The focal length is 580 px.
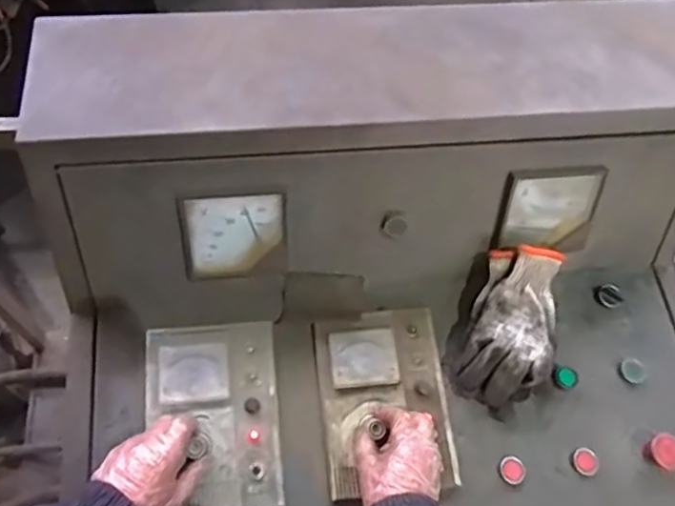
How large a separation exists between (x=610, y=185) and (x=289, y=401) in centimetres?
46.8

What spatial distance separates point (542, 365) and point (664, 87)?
361 mm

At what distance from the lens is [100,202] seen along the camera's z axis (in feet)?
1.93

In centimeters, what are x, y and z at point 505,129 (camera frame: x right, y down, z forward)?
(18.4, -13.7, 64.0)

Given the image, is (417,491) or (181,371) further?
(181,371)

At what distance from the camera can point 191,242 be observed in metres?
0.64

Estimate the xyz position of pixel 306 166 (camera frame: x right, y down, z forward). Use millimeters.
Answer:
(-33, -92, 607)

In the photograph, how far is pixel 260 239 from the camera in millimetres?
656

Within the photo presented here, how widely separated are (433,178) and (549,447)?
1.187 feet

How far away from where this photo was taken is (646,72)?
2.312 feet

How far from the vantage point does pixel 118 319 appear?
68.2 centimetres

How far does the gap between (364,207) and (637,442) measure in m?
0.45

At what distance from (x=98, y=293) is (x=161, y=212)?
0.443 feet

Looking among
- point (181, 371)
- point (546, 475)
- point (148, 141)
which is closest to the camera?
point (148, 141)

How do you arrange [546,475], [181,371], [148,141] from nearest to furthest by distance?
[148,141] → [181,371] → [546,475]

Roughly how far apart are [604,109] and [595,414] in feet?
1.26

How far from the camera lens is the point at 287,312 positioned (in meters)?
0.72

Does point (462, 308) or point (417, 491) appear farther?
point (462, 308)

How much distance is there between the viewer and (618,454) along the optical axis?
0.75m

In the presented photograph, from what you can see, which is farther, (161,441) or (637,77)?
(637,77)

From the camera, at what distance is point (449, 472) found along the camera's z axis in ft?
2.27

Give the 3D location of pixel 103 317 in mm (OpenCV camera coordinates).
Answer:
(-278, 76, 679)

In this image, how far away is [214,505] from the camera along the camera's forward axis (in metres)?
0.62
